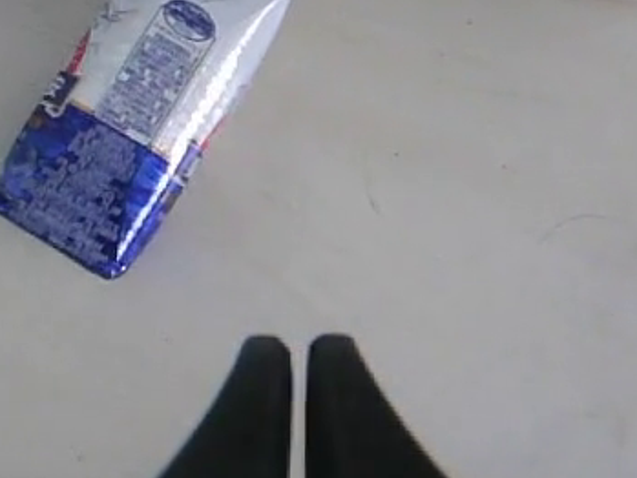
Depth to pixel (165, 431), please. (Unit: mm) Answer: 301 mm.
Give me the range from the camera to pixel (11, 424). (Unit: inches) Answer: 11.6 in.
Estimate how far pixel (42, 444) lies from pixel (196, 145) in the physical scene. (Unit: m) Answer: 0.111 m.
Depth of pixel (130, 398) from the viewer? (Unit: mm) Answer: 300 mm.
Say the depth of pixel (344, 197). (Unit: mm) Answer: 312 mm.
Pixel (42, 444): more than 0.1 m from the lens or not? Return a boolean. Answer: True
